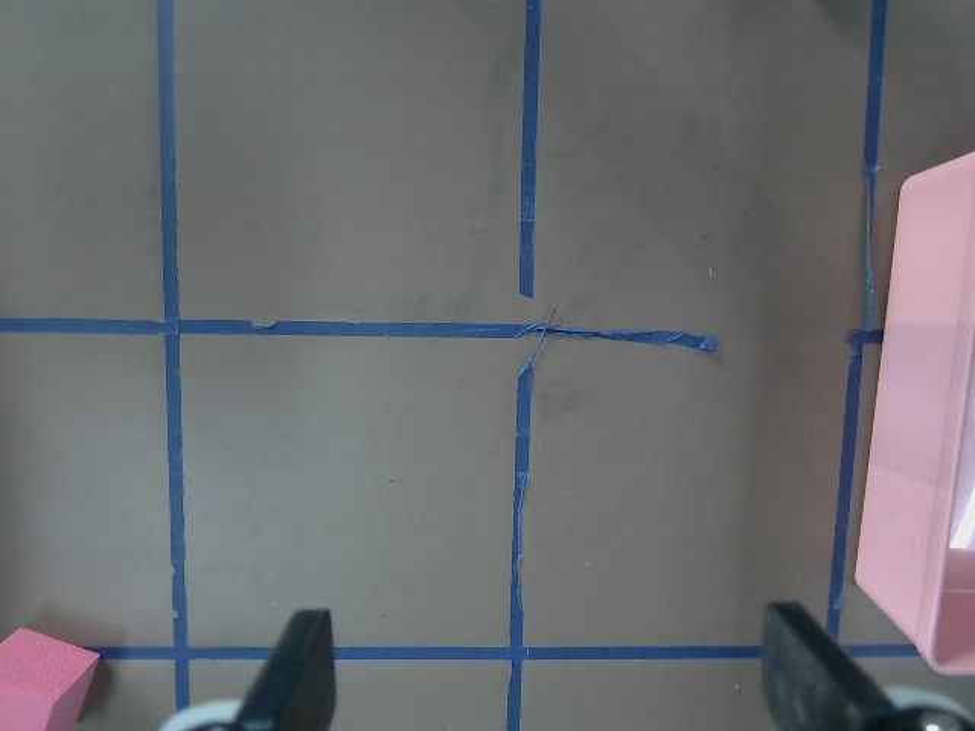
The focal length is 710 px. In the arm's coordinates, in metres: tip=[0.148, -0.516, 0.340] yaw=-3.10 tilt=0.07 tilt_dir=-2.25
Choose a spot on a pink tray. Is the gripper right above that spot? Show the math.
Pink tray: pixel (916, 559)
Spot straight below the gripper: (490, 426)
Offset right in the picture ≈ 0.262 m
Offset up in the picture ≈ -0.082 m
Picture right, in the arm's axes = (cos(yaw), sin(yaw)) = (cos(-3.10), sin(-3.10)) = (-0.999, -0.042)
Picture up, in the arm's axes = (-sin(yaw), cos(yaw)) = (0.042, -0.999)
Move = offset right × picture right + offset up × picture up = 0.262 × (-0.999, -0.042) + (-0.082) × (0.042, -0.999) = (-0.265, 0.071) m
New position = tip + move = (0.148, -0.516) + (-0.265, 0.071) = (-0.117, -0.445) m
Length of the move = √((-0.265)² + 0.071²) = 0.274 m
Lined up (within 0.02 m)? 0.274 ≥ 0.02, so no
